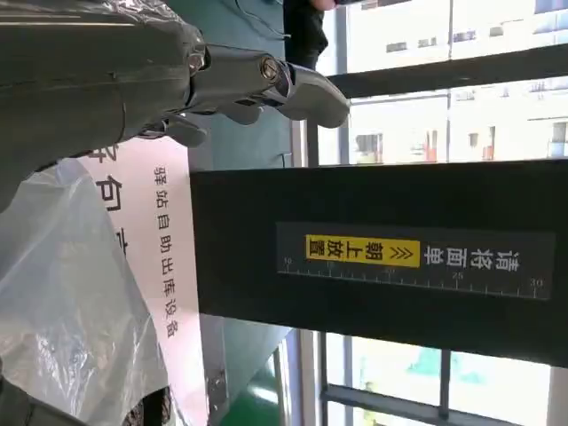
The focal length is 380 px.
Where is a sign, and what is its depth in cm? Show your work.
Position in the image: (467, 261)
Opposite edges: (412, 286), (416, 228)
Apparent size = √((416 - 412)² + (286 - 228)²) = 58 px
Physical size ≈ 4.4 cm
Depth = focal length × physical size / apparent size = 380 × 4.4 / 58 = 28.8 cm
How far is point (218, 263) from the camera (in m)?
0.365
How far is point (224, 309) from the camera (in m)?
0.371
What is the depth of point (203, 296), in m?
0.379
